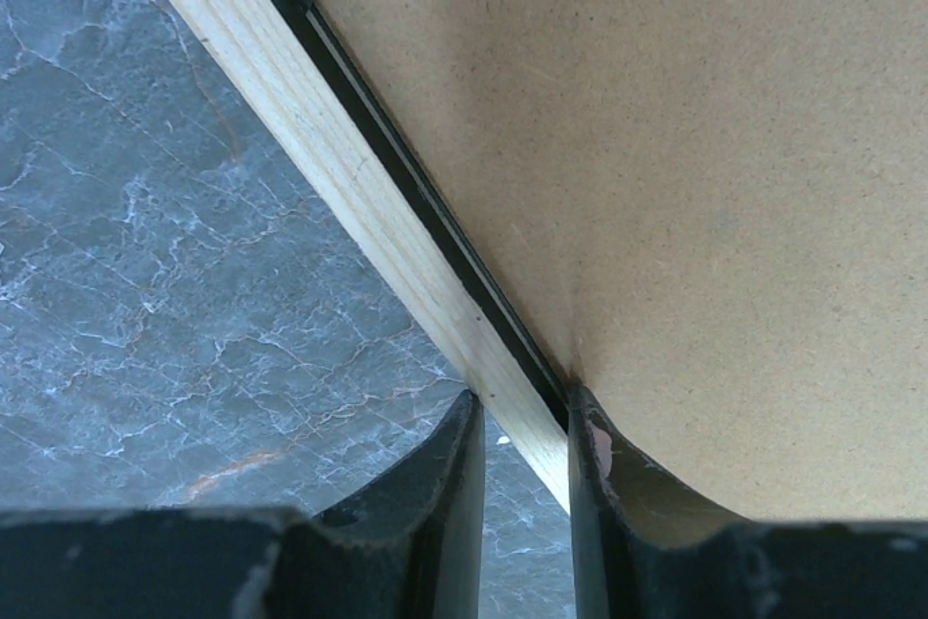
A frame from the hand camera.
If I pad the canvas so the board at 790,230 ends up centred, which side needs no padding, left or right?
left

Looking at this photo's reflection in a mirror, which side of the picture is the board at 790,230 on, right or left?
left

